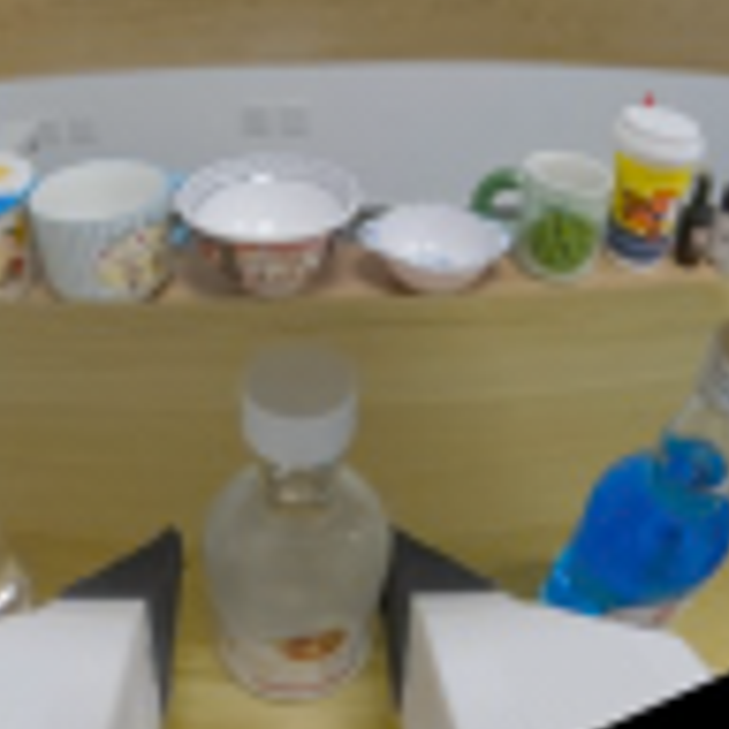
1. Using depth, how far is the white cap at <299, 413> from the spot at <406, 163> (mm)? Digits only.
2007
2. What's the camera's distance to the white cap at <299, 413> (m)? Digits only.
0.101
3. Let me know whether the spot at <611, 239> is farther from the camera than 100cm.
No
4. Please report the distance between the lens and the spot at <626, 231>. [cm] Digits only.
58.7
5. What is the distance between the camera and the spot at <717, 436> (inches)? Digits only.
4.7
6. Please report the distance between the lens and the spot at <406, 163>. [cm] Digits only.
200.2
